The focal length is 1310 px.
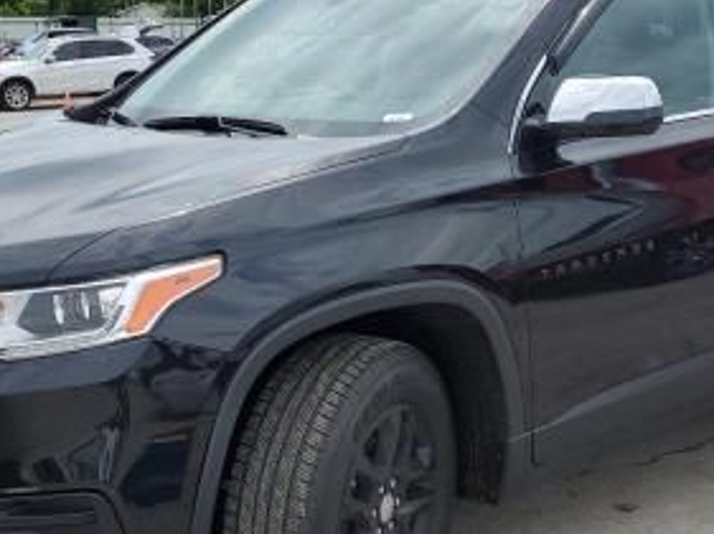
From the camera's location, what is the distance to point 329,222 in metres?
2.97

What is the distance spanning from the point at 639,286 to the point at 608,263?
15 centimetres

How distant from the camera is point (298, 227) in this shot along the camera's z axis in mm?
2920

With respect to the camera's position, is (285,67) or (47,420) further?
(285,67)

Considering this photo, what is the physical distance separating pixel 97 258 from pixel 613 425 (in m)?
1.65

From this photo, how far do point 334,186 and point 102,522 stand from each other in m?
0.92

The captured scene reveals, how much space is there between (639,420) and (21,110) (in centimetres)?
2387

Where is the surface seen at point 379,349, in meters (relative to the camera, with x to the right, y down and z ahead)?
(0.05, 0.19, 3.06)

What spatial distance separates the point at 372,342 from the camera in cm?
309

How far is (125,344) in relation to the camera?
2.66 meters

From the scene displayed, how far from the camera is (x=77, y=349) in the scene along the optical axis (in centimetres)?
266

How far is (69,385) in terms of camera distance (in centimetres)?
263

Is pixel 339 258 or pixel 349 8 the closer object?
pixel 339 258

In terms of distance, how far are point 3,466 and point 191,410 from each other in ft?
1.28

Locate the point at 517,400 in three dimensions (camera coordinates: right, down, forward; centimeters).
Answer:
(41, 34, 336)

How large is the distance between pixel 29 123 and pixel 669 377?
2.16 meters

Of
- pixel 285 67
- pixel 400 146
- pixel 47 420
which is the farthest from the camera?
pixel 285 67

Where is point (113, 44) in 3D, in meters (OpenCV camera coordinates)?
(-4.95, -4.50, 27.28)

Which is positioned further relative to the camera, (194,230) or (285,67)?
(285,67)

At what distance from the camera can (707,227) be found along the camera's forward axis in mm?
3800

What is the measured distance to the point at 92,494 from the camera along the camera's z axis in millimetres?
2674

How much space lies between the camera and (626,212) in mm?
3572

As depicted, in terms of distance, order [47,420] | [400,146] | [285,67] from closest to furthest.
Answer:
1. [47,420]
2. [400,146]
3. [285,67]
